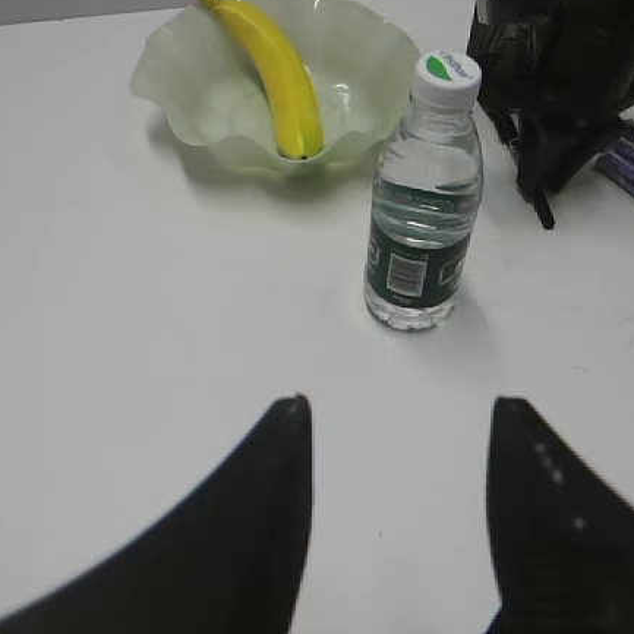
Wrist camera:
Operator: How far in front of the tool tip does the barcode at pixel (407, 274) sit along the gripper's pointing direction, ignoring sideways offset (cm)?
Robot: 27.0 cm
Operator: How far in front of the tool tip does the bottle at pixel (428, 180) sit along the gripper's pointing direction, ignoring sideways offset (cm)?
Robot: 24.8 cm
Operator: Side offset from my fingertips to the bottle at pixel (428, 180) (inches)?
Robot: Right: 0.7 in
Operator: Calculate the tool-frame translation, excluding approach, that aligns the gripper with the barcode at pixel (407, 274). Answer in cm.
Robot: Right: 0.9 cm, then down: 7.7 cm
